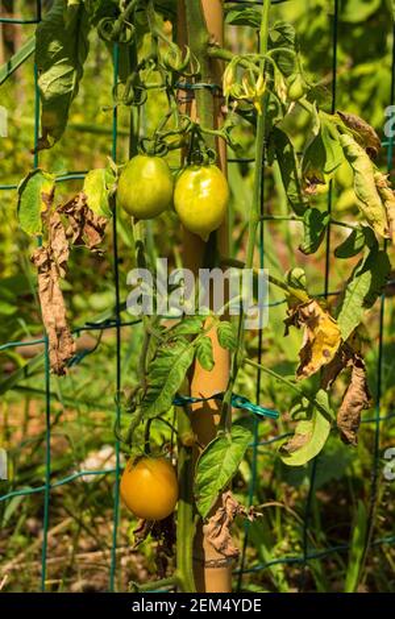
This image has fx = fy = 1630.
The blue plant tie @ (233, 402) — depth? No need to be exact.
around 47 in
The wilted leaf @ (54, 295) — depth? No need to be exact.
around 44 in
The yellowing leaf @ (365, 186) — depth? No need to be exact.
around 43 in
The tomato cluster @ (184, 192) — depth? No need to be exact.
around 42 in
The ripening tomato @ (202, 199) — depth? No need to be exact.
around 42 in
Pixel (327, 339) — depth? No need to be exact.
around 44 in
